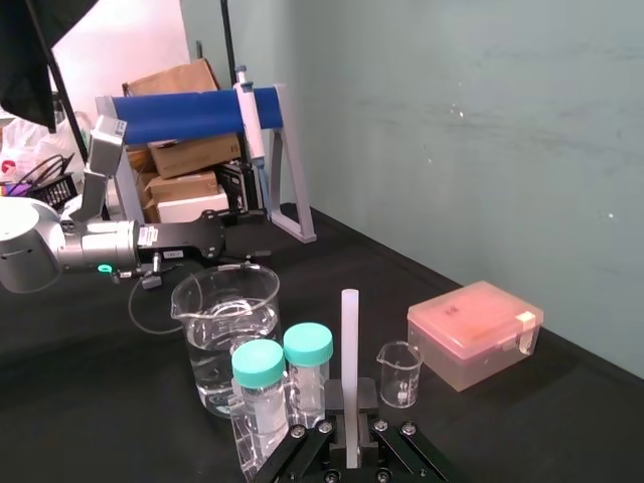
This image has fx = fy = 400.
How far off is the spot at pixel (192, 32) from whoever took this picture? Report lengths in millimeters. About 2203 mm from the camera.
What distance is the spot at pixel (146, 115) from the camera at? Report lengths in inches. I'd estimate 22.7 in.
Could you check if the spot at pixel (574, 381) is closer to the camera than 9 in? no
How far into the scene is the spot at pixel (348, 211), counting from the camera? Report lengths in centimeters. 131.2 cm or so.
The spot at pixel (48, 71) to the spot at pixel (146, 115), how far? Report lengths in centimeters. Looks like 77.5 cm.
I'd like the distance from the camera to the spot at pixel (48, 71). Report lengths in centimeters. Roughly 108.7 cm from the viewpoint.
